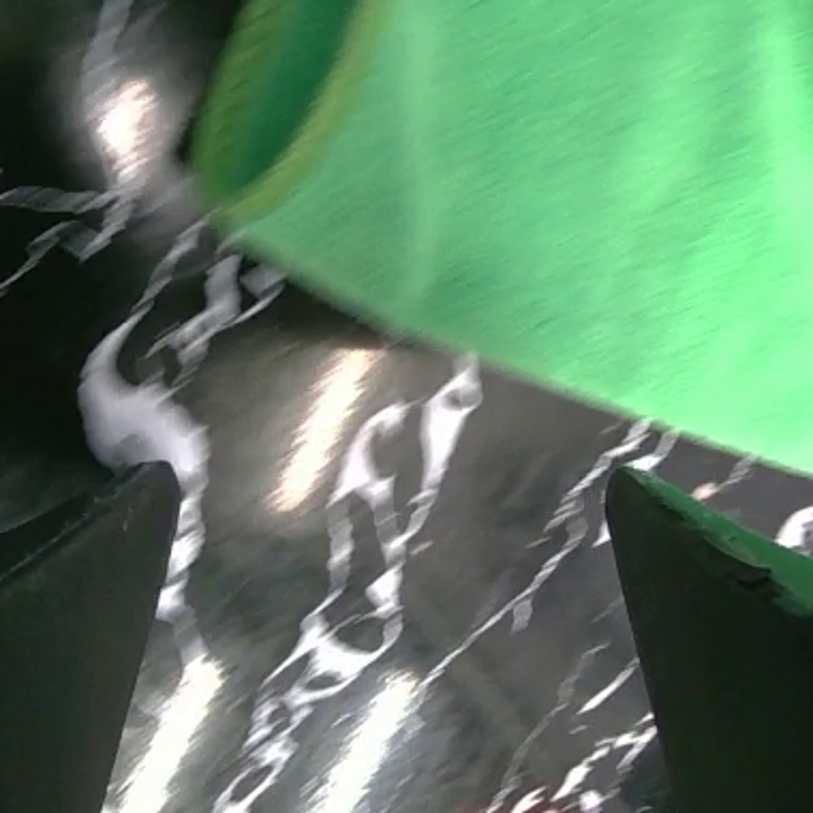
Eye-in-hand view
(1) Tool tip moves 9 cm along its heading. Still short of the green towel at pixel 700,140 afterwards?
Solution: no
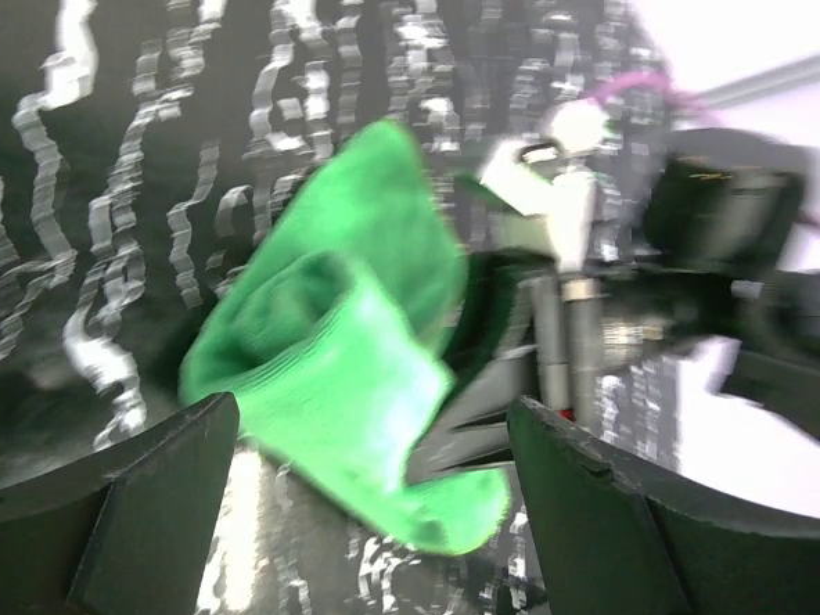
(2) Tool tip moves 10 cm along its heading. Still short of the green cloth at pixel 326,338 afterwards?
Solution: no
